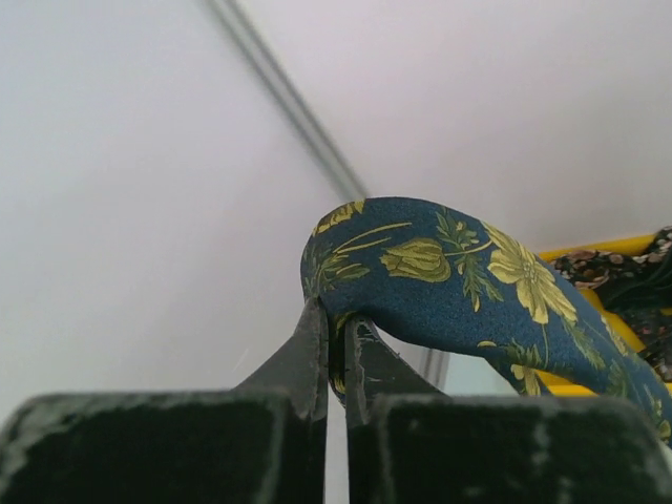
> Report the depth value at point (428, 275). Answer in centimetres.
Around 13.4 centimetres.
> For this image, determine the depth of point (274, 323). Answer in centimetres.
About 57.5 centimetres.
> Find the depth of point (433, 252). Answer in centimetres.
Estimated at 13.8 centimetres.
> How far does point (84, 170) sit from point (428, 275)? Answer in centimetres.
Approximately 38.0 centimetres.
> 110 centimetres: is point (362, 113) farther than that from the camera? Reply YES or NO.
NO
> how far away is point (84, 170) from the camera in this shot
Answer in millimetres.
Roughly 407 millimetres.
